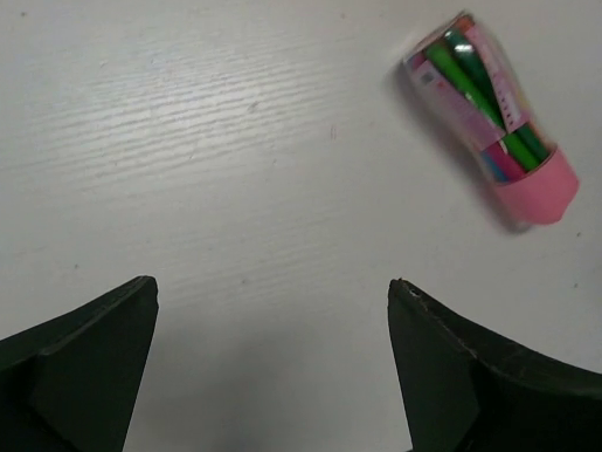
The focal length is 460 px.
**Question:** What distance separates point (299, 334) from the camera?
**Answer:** The camera sees point (299, 334) at a depth of 10.5 in.

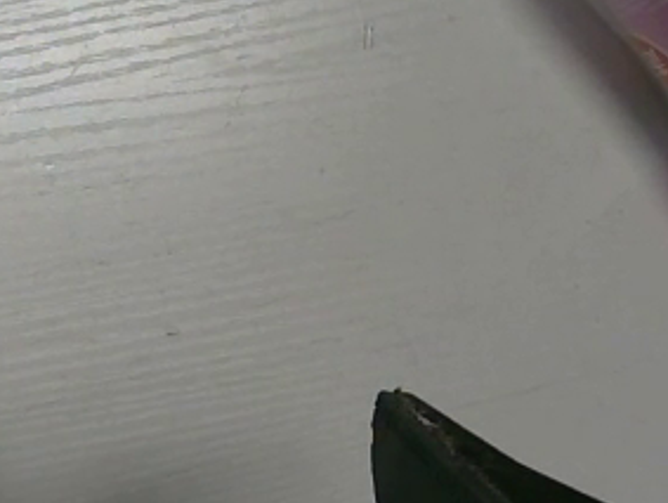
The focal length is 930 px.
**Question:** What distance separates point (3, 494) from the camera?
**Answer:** The camera sees point (3, 494) at a depth of 9.2 in.

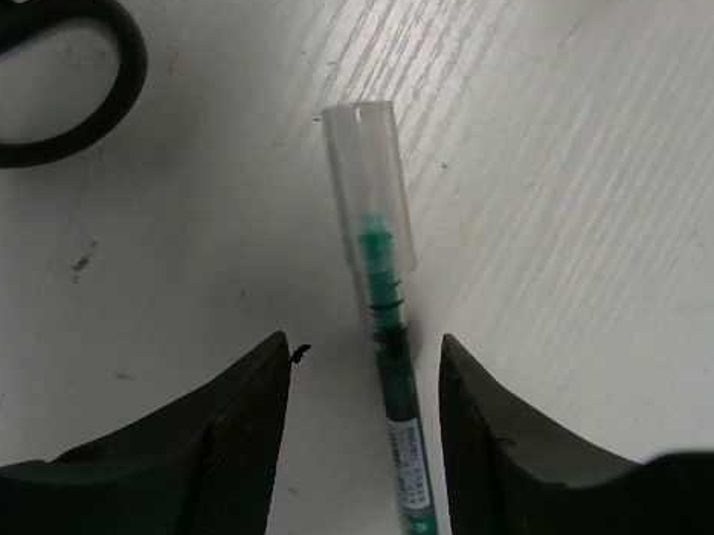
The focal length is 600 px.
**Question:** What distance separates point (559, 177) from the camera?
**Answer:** The camera sees point (559, 177) at a depth of 6.1 in.

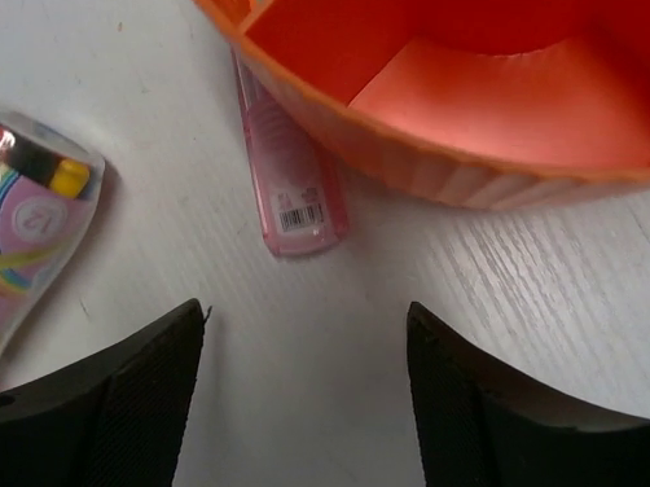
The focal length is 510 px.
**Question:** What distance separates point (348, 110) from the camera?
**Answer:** The camera sees point (348, 110) at a depth of 2.8 in.

